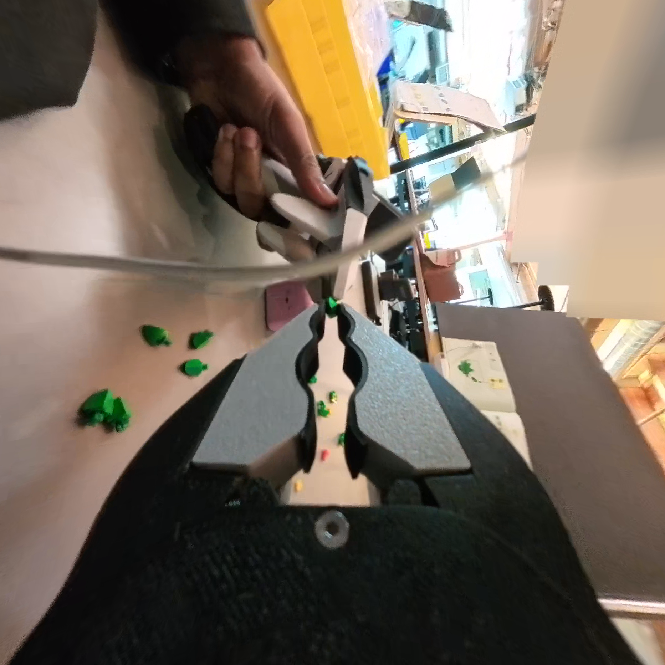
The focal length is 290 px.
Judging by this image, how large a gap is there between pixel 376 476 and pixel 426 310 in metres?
2.20

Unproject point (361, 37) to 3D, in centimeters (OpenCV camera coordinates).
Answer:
(4.9, -50.5, 48.6)

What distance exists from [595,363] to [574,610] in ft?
2.11

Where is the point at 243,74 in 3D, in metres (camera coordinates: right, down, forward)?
(-0.058, -0.168, 0.186)

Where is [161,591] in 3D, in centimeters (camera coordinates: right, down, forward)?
(-2.6, 3.9, 4.3)

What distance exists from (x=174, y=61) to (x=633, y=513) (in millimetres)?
692

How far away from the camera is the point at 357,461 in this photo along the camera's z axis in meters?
0.08

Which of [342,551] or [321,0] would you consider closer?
[342,551]

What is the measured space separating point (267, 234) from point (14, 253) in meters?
0.12

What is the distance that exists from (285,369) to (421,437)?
4.4cm

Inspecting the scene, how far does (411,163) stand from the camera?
1576mm

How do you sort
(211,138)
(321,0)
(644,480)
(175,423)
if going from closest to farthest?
(175,423), (211,138), (321,0), (644,480)

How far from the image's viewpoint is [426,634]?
40 millimetres

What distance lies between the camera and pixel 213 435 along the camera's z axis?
7.0cm

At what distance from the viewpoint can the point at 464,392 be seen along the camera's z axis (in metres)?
0.48

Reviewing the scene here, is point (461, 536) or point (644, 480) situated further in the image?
point (644, 480)

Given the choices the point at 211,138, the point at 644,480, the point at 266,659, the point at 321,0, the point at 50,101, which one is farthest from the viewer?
the point at 644,480

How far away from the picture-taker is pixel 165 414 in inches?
6.46

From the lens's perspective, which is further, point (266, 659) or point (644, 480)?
point (644, 480)

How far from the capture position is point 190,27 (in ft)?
0.56

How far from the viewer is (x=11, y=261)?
11.5cm

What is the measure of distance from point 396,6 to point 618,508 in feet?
8.46

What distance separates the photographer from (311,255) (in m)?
0.20
